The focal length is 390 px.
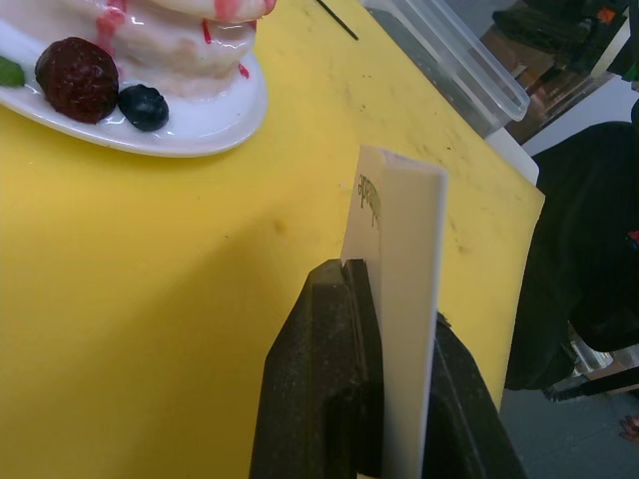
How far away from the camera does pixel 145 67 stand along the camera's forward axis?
4.46 inches

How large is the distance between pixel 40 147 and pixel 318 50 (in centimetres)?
19.4

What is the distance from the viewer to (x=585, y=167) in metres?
0.84

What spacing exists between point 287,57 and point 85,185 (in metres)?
0.15

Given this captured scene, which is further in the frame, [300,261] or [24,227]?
[300,261]

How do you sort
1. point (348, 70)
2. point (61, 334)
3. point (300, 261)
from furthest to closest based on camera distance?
point (348, 70), point (300, 261), point (61, 334)

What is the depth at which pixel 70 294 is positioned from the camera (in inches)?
3.59

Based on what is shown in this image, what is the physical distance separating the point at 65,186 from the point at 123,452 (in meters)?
0.07

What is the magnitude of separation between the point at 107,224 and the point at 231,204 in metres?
0.04

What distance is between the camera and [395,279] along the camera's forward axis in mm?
60

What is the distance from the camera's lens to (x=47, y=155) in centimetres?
10.7

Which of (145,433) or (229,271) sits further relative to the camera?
(229,271)

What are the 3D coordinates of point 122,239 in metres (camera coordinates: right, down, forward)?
(-0.053, 0.000, 0.106)

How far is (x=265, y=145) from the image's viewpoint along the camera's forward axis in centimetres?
16.7

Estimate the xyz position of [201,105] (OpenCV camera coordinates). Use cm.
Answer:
(-3.9, -4.5, 13.2)

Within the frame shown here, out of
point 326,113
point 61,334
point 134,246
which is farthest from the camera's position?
point 326,113

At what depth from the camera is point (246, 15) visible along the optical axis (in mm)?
118

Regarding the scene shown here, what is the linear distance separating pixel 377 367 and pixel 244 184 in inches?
4.00

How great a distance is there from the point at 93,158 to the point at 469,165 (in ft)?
0.92

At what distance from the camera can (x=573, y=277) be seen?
92.1cm

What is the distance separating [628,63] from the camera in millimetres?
313

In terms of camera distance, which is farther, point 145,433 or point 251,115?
point 251,115

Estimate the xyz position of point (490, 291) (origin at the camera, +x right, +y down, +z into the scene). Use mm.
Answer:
(97, 29, 220)
